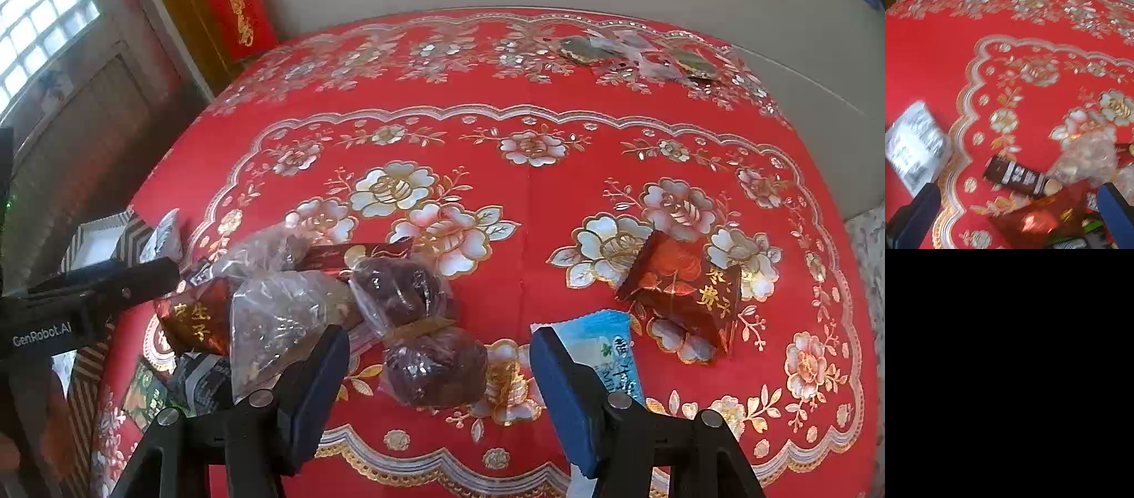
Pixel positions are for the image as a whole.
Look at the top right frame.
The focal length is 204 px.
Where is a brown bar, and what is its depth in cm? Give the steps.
Location: (1018, 176)
Endpoints: (1015, 190), (1025, 166)
Size in the image = sqrt((1025 - 1015)^2 + (190 - 166)^2) = 26 px
Physical size: about 2.2 cm
Depth = focal length * physical size / size in the image = 204 * 2.2 / 26 = 17.3 cm
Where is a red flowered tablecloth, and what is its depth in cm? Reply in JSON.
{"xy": [915, 59], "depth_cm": 22.9}
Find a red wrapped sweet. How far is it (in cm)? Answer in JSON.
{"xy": [1038, 224], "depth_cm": 11.9}
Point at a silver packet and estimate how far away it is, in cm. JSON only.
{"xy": [915, 145], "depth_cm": 15.4}
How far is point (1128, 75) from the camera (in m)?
0.265
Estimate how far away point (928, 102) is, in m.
0.200
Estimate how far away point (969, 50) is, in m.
0.245
